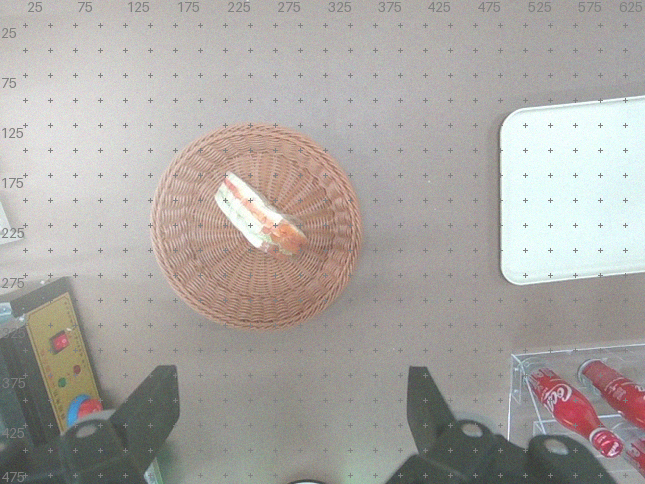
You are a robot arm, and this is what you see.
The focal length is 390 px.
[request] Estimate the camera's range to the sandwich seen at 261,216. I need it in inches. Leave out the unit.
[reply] 18.9
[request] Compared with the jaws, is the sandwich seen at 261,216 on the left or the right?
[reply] left
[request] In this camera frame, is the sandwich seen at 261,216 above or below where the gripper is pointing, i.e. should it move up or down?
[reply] up
